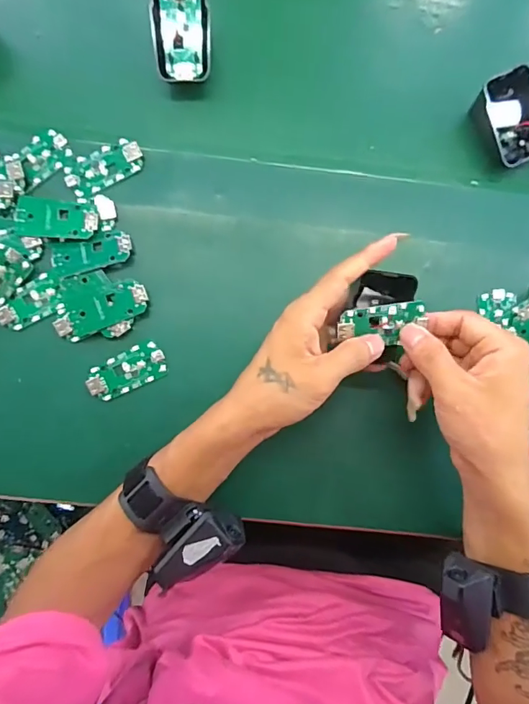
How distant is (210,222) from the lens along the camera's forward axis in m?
0.39

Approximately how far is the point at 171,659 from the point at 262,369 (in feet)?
0.88

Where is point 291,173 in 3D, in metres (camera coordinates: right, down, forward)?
(0.023, -0.150, 0.406)

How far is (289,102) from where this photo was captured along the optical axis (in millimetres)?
677

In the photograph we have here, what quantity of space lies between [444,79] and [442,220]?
0.38m

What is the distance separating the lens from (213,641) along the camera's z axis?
1.301 ft

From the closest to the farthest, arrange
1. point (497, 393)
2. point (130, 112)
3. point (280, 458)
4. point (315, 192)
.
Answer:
point (497, 393), point (280, 458), point (315, 192), point (130, 112)

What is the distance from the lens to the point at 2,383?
0.39 meters

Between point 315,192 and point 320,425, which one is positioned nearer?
point 320,425

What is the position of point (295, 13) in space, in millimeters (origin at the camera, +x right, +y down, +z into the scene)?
(41, -435, 633)

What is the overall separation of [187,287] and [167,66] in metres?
0.18

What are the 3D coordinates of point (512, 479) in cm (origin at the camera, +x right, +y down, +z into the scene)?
(15.7, 8.1, 28.3)

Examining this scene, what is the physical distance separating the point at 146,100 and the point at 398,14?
0.36m

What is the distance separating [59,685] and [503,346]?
1.143 feet

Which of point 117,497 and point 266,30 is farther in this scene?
point 266,30

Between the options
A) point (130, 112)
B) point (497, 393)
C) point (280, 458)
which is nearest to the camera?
point (497, 393)

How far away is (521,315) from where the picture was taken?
1.250 ft

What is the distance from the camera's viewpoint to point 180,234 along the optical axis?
1.284ft

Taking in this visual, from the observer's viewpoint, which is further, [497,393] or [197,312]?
[197,312]

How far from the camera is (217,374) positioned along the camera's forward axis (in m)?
0.40

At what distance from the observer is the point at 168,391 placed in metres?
0.39

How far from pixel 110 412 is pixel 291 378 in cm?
16.8

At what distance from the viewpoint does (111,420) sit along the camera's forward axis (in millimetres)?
383
